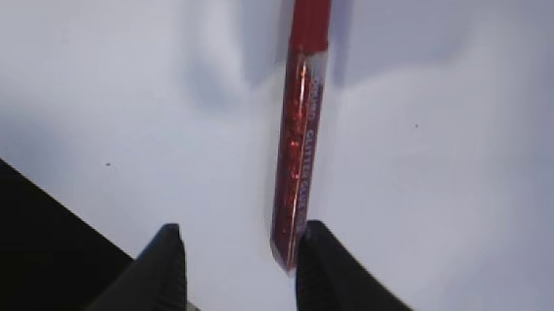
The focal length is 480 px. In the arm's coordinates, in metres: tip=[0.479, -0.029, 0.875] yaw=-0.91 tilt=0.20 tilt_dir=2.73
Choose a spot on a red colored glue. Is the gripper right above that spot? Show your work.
Red colored glue: pixel (300, 113)
Spot straight below the gripper: (270, 96)
Offset right in the image: about 0.013 m
Offset up in the image: about 0.000 m
Image right, in the arm's axes = (cos(yaw), sin(yaw)) = (cos(-0.91), sin(-0.91)) = (0.614, -0.790)
Image up, in the arm's axes = (-sin(yaw), cos(yaw)) = (0.790, 0.614)
Move = offset right * image right + offset up * image up = 0.013 * (0.614, -0.790) + 0.000 * (0.790, 0.614) = (0.008, -0.010) m
New position = tip + move = (0.479, -0.029) + (0.008, -0.010) = (0.487, -0.039) m
Distance to move = sqrt(0.008^2 + (-0.010)^2) = 0.013 m
Lined up (within 0.02 m)? 0.013 < 0.02, so yes
